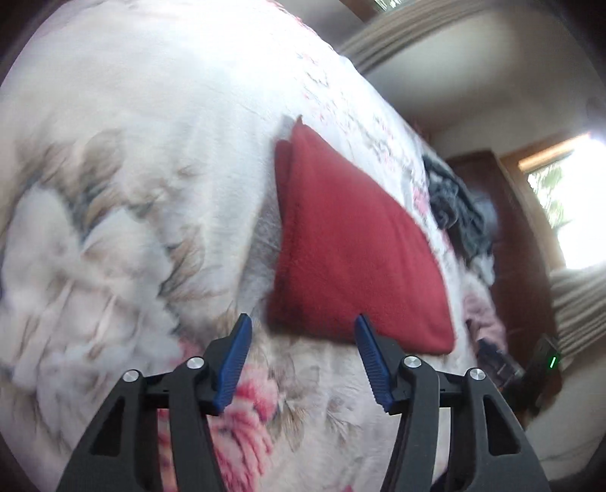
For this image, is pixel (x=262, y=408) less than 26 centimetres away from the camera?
Yes

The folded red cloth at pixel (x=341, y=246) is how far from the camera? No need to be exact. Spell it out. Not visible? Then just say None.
Twenty-four centimetres

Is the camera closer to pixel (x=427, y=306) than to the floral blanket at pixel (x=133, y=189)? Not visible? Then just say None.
No

